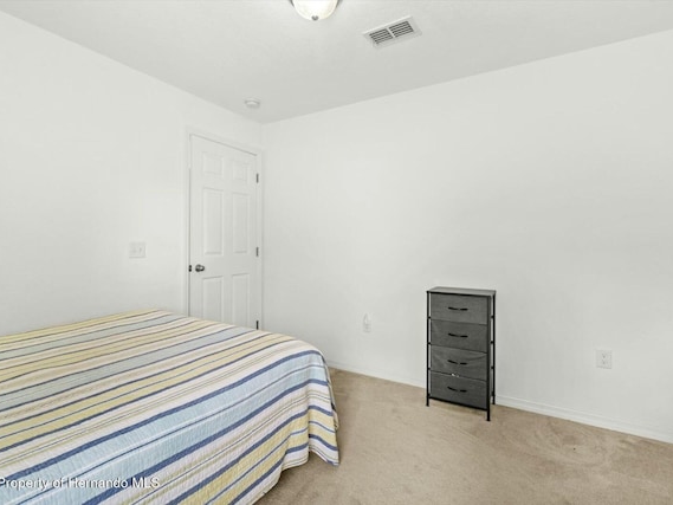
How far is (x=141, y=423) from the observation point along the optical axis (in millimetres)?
1003

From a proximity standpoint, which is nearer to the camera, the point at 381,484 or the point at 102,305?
the point at 381,484

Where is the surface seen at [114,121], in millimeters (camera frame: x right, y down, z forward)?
(-1566, -923, 2418)

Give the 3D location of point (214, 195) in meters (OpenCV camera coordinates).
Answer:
(-1.11, -0.52, 3.16)

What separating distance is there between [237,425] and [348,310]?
1986 millimetres

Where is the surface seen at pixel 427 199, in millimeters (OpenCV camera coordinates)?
(720, -423, 2804)

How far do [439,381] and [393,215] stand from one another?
4.35 feet

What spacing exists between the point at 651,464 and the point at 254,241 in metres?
3.28

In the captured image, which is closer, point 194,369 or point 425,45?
point 194,369

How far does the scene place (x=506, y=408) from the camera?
2.47 meters

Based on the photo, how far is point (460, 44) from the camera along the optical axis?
87.2 inches

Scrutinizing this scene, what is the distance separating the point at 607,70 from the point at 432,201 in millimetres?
1314

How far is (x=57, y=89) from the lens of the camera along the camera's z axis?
212cm

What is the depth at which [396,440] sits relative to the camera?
2045 millimetres

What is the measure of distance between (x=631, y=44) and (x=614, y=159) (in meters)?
0.69

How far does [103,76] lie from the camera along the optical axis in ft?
7.70

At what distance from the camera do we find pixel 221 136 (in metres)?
3.21

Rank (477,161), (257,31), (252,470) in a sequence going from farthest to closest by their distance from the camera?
(477,161) > (257,31) > (252,470)

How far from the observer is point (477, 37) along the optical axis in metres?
2.14

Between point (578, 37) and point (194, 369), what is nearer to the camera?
point (194, 369)

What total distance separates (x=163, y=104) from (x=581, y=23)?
2.84m

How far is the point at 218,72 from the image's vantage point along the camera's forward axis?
2560mm

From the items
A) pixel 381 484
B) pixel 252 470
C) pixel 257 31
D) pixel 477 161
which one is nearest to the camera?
pixel 252 470
